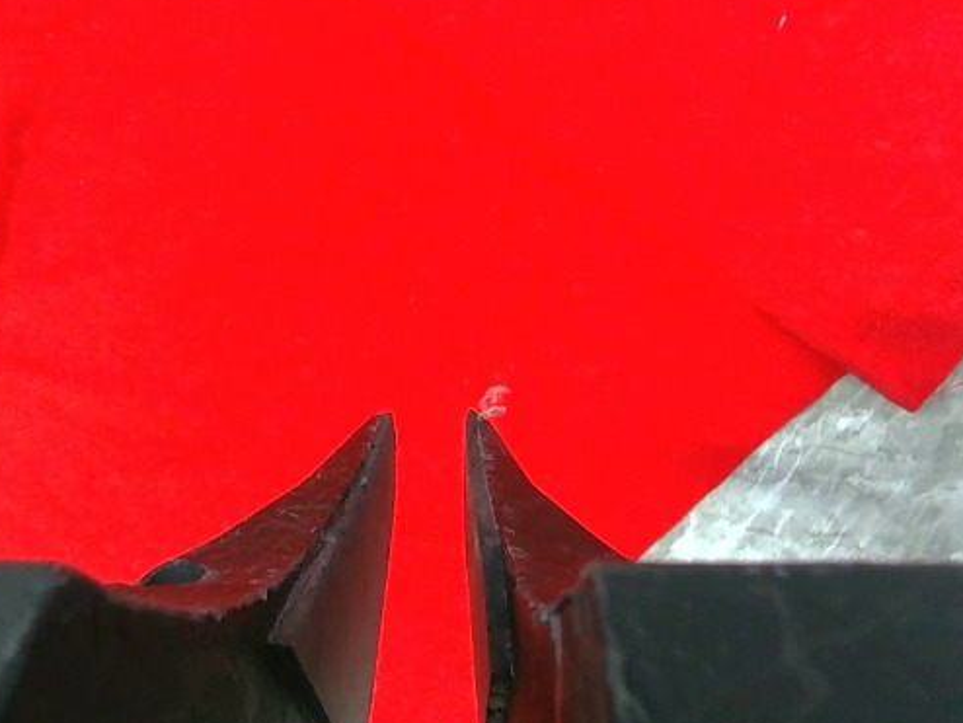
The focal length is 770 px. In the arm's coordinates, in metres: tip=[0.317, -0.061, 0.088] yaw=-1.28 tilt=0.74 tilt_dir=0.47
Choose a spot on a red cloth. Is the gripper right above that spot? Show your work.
Red cloth: pixel (207, 170)
Going straight down, the gripper lands at: (482, 364)
Gap right in the image ≈ -0.083 m
Gap up in the image ≈ 0.058 m
Image right, in the arm's axes = (cos(yaw), sin(yaw)) = (cos(-1.28), sin(-1.28)) = (0.287, -0.958)
Image up, in the arm's axes = (-sin(yaw), cos(yaw)) = (0.958, 0.287)
Move = gap right × image right + gap up × image up = -0.083 × (0.287, -0.958) + 0.058 × (0.958, 0.287) = (0.032, 0.096) m
Target = tip + move = (0.317, -0.061) + (0.032, 0.096) = (0.349, 0.035) m
Distance to move = √(0.032² + 0.096²) = 0.101 m
Lined up (within 0.02 m)? 0.101 ≥ 0.02, so no
